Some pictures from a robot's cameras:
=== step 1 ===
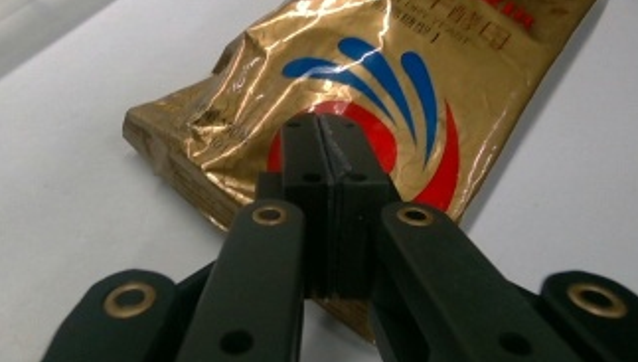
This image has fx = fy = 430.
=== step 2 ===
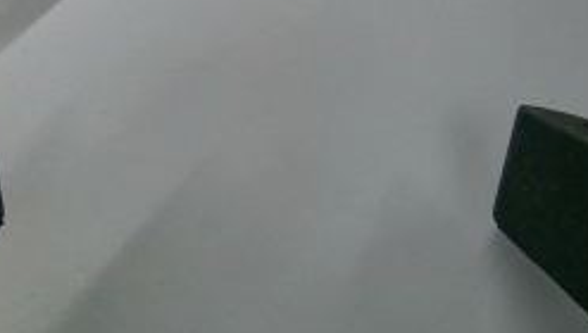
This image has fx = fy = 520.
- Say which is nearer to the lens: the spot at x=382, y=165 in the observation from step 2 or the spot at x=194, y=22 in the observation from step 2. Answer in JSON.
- {"estimate": "spot at x=382, y=165 in the observation from step 2"}
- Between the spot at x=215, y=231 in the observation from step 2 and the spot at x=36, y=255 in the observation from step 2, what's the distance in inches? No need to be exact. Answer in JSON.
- {"estimate_in": 2}
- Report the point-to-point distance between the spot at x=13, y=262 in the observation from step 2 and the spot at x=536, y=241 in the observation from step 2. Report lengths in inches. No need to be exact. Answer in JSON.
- {"estimate_in": 4}
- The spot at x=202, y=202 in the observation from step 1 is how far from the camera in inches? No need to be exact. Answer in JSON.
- {"estimate_in": 5}
